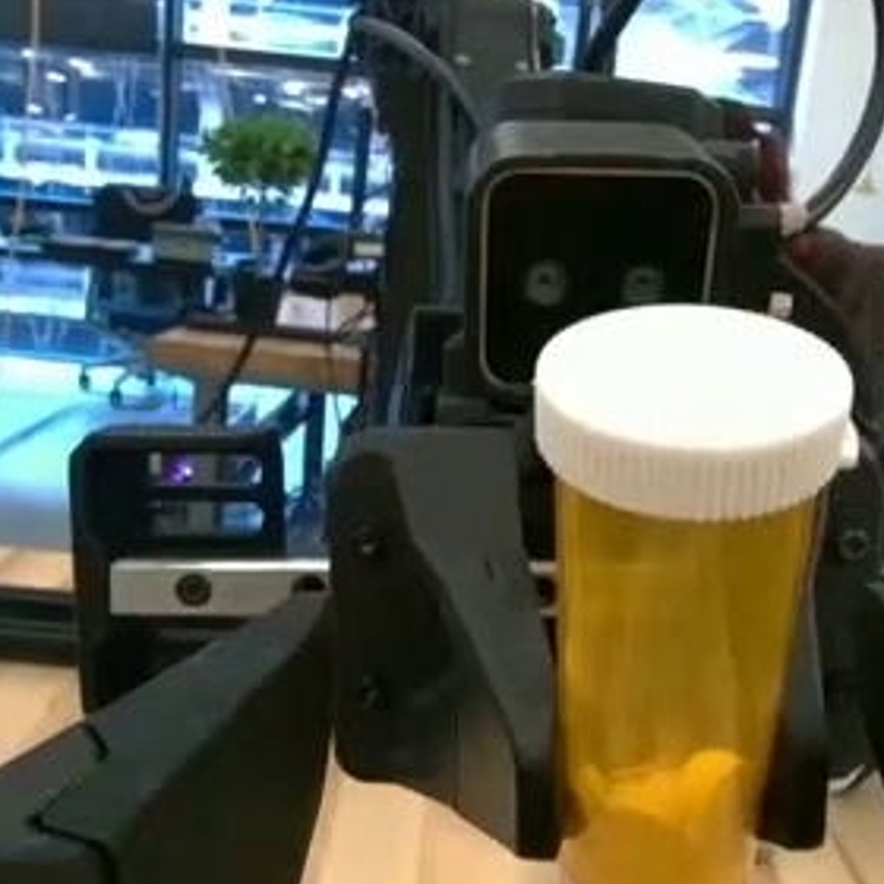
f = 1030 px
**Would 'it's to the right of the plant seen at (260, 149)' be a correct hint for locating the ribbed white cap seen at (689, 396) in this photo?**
yes

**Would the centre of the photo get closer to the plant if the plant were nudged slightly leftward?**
no

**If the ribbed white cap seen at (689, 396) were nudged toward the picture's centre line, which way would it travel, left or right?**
left

